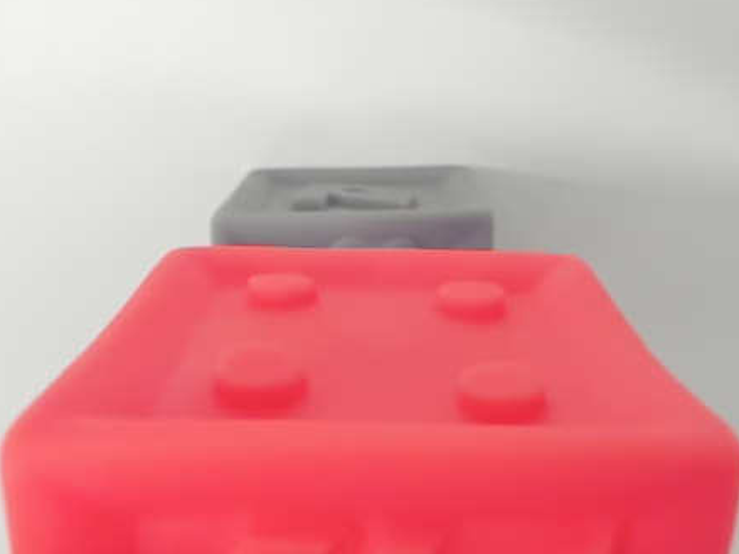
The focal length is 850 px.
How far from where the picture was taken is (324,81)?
0.675 ft

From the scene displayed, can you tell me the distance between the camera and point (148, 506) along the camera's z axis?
0.066m

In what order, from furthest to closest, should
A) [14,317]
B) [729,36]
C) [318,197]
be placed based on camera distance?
[14,317] → [729,36] → [318,197]

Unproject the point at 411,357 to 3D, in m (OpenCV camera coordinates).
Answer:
(0.004, 0.008, 0.080)

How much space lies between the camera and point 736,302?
0.720ft

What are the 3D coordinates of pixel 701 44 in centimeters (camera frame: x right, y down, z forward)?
(7.8, -5.5, 20.2)

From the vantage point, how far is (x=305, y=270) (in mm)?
100

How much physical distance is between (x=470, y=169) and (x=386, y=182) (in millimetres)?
23

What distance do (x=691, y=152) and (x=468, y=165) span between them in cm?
5.4

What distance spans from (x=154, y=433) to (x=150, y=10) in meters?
0.159

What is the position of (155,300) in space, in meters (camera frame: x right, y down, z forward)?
(-0.022, 0.002, 0.090)

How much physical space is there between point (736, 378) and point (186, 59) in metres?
0.163

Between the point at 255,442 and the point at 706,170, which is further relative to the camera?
the point at 706,170

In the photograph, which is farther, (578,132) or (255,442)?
(578,132)

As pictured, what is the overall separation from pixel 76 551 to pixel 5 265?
0.170 meters

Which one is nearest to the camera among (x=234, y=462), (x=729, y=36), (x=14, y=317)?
(x=234, y=462)

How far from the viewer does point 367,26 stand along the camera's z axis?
7.94 inches

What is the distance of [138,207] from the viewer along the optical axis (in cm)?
21.6

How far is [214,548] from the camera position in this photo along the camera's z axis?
6.8 cm

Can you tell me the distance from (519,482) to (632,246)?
161 millimetres

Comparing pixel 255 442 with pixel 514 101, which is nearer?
pixel 255 442

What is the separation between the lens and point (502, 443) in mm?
66

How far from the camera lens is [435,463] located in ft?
0.216
